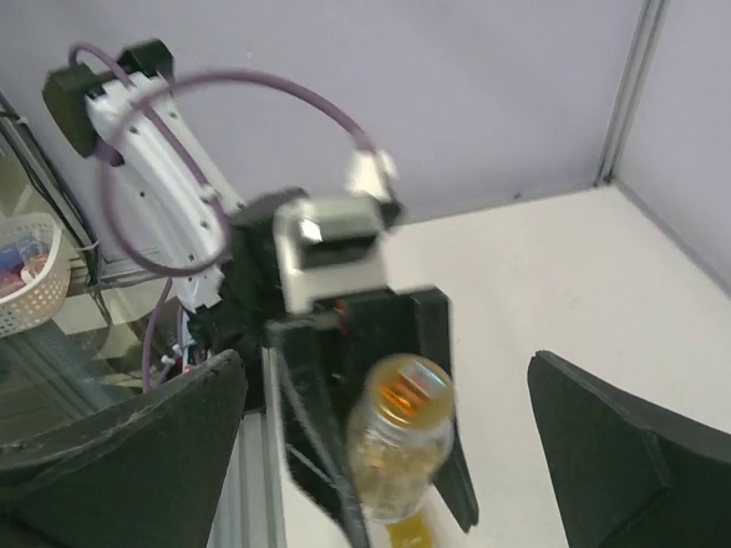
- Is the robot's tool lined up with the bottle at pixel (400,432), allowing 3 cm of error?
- No
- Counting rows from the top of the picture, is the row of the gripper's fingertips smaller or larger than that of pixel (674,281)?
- Larger
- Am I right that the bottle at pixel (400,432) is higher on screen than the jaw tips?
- No
